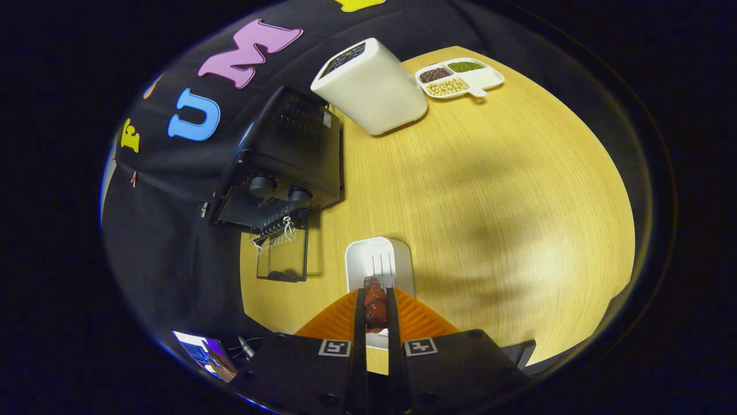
[request] nearer the camera? the spot at pixel (246,264) or the black toaster oven located at (287,156)
Return JSON.
[reply] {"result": "black toaster oven located at (287,156)"}
[request] Which is closer to the camera if you compare the white rectangular plastic tray located at (378,260) and the round light-wood table located at (489,202)? Return JSON.
[reply] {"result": "round light-wood table"}
[request] What's the range from the camera to the spot at pixel (447,327) (cm)? Roughly is fine. Return JSON.
[reply] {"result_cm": 8}
